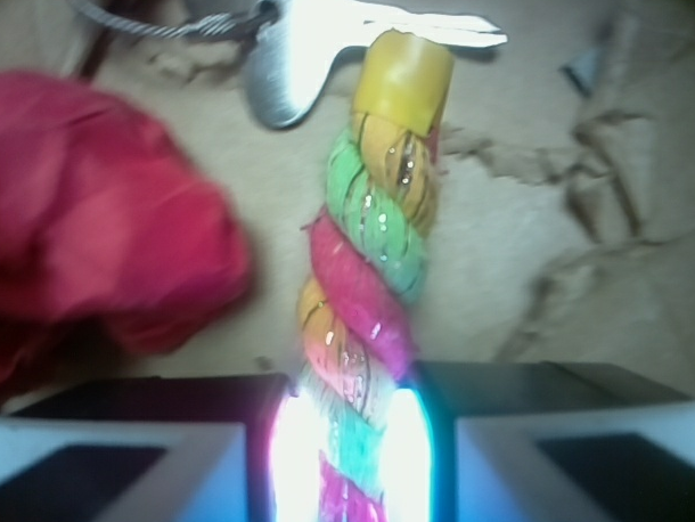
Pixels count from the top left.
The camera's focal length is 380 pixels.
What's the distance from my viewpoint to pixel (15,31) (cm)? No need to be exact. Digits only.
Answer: 9
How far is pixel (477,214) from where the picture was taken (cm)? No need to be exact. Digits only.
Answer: 8
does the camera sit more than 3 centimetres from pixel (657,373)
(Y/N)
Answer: Y
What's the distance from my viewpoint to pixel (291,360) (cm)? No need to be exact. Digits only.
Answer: 8
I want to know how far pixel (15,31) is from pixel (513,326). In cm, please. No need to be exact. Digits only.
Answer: 15
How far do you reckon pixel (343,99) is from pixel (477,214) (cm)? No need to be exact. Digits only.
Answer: 4
